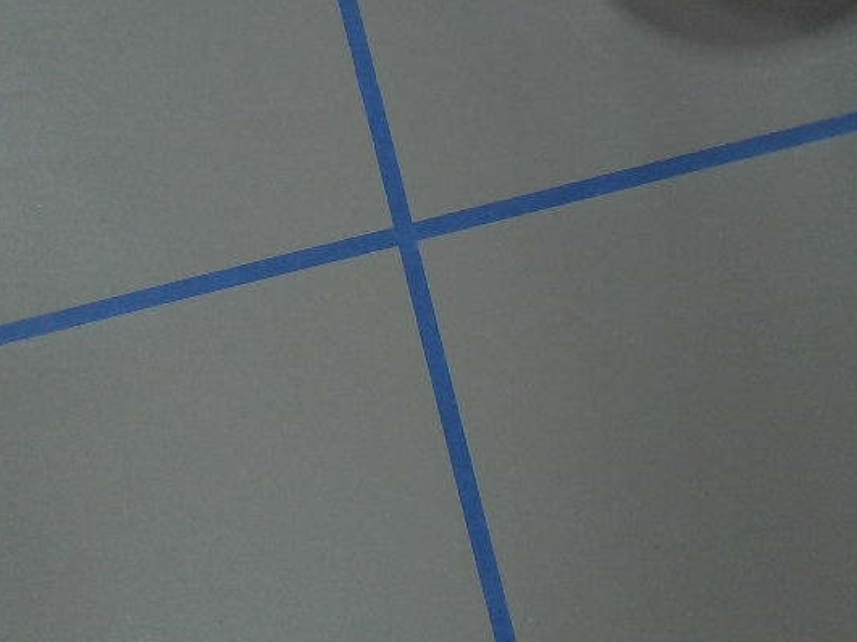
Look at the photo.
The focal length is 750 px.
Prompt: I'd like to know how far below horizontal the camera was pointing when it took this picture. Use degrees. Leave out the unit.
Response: 87

